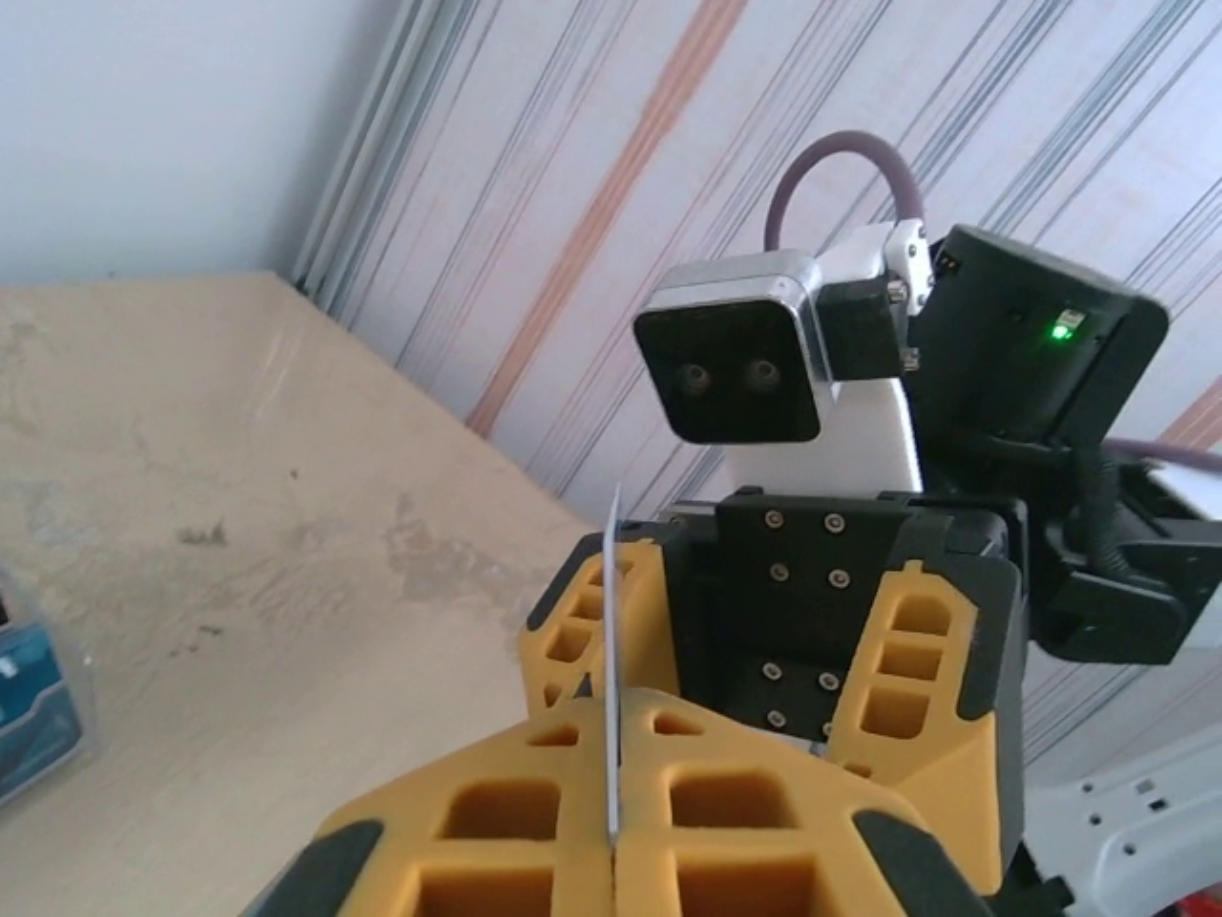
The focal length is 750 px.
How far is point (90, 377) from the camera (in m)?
0.521
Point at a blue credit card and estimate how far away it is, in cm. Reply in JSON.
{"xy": [41, 725], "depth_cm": 30.9}
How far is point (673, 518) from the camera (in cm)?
22.5
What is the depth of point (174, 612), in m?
0.413
